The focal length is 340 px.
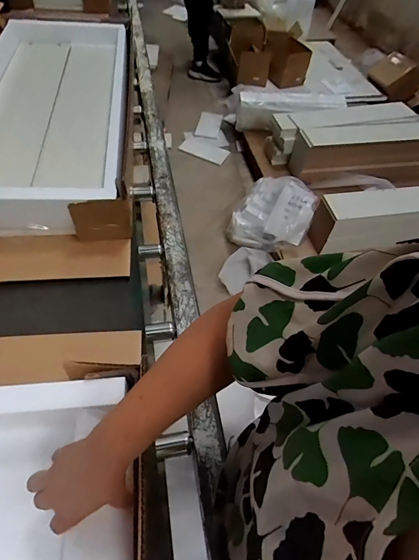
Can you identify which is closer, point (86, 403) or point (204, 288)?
point (86, 403)

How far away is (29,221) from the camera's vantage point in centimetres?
68.2

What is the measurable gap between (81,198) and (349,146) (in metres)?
1.702

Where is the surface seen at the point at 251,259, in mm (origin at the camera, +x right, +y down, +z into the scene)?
(210, -101, 1694)

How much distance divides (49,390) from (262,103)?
7.277ft

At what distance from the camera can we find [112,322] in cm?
63.5

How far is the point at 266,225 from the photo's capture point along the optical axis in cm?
170.2

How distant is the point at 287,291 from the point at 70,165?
66.6 centimetres

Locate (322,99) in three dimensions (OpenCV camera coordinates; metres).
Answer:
(0.728, -1.160, 2.186)

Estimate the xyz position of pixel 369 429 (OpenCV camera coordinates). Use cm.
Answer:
(10.0, 9.3, 21.1)

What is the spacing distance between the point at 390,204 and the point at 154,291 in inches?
45.86

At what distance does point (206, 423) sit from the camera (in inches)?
21.33

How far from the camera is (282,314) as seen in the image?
303 millimetres

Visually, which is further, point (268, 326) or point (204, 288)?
point (204, 288)

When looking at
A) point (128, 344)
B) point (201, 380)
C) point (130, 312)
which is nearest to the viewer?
point (201, 380)

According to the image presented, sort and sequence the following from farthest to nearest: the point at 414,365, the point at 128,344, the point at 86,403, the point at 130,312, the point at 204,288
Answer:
the point at 204,288
the point at 130,312
the point at 128,344
the point at 86,403
the point at 414,365

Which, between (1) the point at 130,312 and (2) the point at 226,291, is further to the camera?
(2) the point at 226,291

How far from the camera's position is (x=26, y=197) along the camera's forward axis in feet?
2.113

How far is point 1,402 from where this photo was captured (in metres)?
0.440

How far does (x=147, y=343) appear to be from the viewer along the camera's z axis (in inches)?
24.52

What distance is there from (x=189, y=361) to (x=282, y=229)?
4.759ft

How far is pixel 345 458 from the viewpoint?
0.711 feet

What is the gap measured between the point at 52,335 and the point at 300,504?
489 mm
